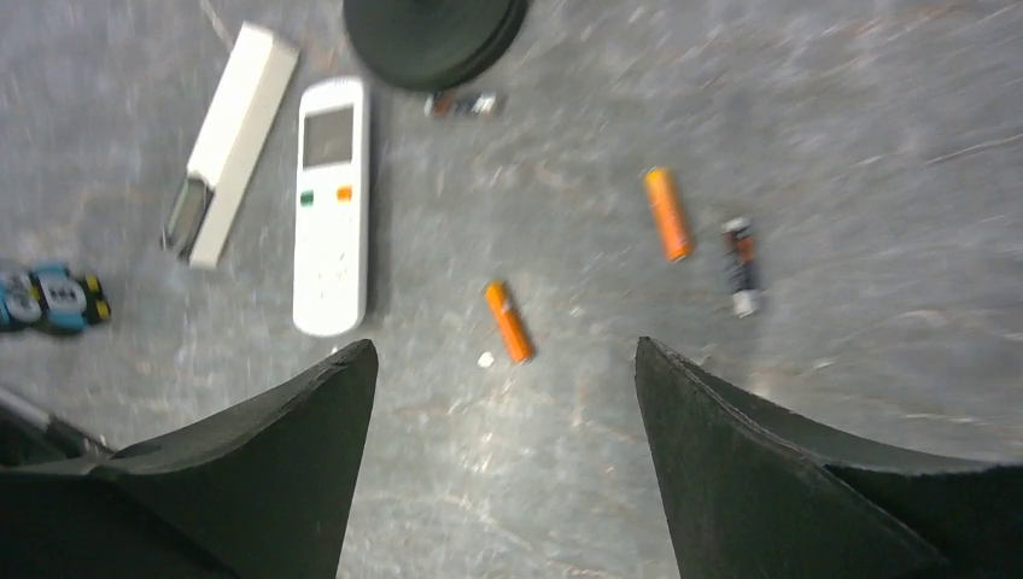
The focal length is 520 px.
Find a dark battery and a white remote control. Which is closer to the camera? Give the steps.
Dark battery: at (736, 229), depth ~ 23.3 cm
White remote control: at (332, 181), depth ~ 29.4 cm
Comparison: 23.3 < 29.4
Answer: dark battery
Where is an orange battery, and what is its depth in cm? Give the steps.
Position in the image: (495, 294)
Endpoints: (491, 284), (525, 361)
Size in pixels = sqrt((525 - 491)**2 + (361 - 284)**2) = 84 px
True size ~ 4.3 cm
Depth = focal length * true size / size in pixels = 520 * 4.3 / 84 = 26.6 cm
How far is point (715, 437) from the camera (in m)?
0.092
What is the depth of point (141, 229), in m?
0.378
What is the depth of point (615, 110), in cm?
26.3
